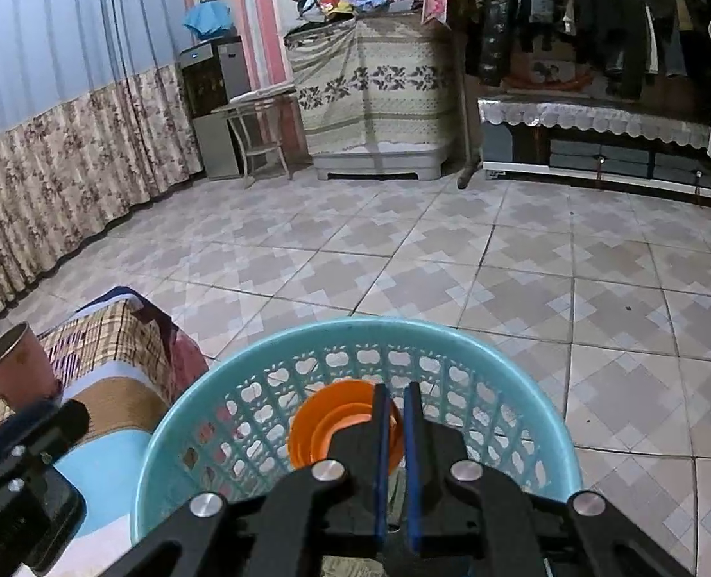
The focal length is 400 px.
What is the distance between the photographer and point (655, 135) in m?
1.295

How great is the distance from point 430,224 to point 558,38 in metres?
1.081

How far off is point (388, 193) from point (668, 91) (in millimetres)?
1485

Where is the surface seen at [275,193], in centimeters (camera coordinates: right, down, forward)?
(-45.8, -53.3, 217.4)

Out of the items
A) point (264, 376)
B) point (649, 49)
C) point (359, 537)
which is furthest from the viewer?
point (649, 49)

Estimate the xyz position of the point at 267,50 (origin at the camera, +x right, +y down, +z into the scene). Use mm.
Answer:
(-651, -1647, 2349)

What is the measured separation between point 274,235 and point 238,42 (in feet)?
5.683

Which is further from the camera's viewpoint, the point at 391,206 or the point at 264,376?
the point at 391,206

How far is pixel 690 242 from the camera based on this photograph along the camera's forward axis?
3.628ft

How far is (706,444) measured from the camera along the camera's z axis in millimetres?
526

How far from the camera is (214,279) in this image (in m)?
1.466

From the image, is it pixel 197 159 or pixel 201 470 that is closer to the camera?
pixel 201 470

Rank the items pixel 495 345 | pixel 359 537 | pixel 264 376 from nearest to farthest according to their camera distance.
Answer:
pixel 359 537 < pixel 264 376 < pixel 495 345

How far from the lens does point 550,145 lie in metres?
1.600

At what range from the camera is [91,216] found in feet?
7.206

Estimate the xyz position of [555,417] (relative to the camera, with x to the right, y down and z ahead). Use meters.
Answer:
(0.104, 0.068, 0.181)

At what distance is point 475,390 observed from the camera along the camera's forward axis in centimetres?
25.1

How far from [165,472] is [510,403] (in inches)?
8.57

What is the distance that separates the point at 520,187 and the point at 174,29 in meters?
2.693

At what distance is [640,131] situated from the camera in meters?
1.329

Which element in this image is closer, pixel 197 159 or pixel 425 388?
pixel 425 388

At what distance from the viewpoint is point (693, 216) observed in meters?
1.248

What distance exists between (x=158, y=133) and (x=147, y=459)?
2.900 metres
